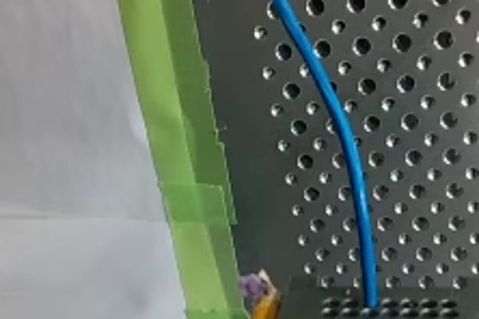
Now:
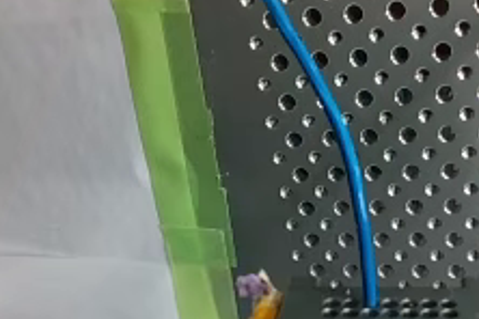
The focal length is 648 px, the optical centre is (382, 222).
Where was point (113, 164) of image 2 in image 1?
[109, 121]
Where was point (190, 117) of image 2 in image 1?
[187, 70]
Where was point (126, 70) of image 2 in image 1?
[120, 22]
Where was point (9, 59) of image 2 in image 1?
[2, 14]
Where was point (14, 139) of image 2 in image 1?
[8, 97]
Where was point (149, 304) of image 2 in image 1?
[150, 264]
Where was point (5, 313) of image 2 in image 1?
[5, 277]
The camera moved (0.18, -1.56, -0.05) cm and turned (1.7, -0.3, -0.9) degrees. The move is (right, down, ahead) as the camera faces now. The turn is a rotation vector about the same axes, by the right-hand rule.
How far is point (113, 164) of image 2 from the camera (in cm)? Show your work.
In image 1: (109, 121)
Lens distortion: small
Without the rotation = (109, 121) rotated by (-1.7, 0.3, 0.9) degrees = (116, 137)
Parallax in y = 137 − 164 = -27 px
Pixels from centre = 137 − 222 = -85 px
Depth = (focal length × move down − pixels from centre × move ahead) / parallax = (648 × (-1.56) − (-85) × (-0.05)) / (-27) = (-1010.88 − 4.25) / (-27) = -1015.13 / (-27) = 37.6 cm
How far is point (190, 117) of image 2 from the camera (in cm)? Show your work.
In image 1: (187, 70)
Lens distortion: small
Without the rotation = (187, 70) rotated by (-1.7, 0.3, 0.9) degrees = (194, 87)
Parallax in y = 87 − 117 = -30 px
Pixels from centre = 87 − 222 = -135 px
Depth = (focal length × move down − pixels from centre × move ahead) / parallax = (648 × (-1.56) − (-135) × (-0.05)) / (-30) = (-1010.88 − 6.75) / (-30) = -1017.63 / (-30) = 33.9 cm
